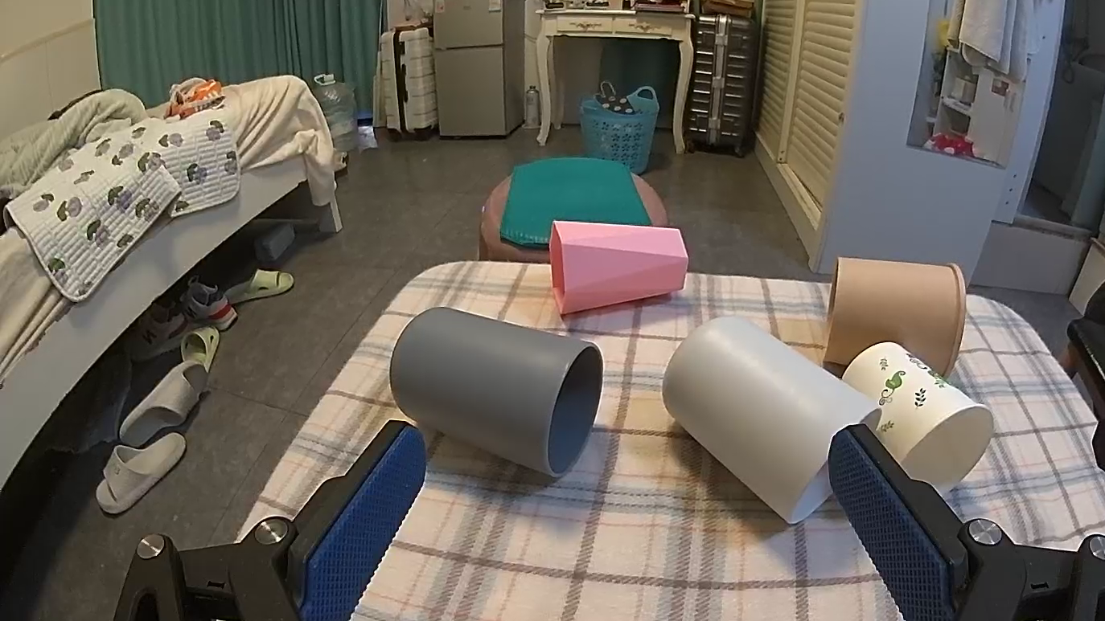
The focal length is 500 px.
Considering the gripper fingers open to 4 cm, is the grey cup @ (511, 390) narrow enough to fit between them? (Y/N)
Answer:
N
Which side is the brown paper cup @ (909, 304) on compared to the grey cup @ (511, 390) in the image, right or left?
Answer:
right
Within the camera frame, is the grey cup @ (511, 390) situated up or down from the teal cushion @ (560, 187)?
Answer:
down
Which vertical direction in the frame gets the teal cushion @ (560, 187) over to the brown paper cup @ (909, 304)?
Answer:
down
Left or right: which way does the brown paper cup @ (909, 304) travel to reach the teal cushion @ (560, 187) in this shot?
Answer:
left
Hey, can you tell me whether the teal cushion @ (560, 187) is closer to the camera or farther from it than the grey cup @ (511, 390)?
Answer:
farther
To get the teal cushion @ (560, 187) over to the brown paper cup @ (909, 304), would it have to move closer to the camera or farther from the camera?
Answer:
closer
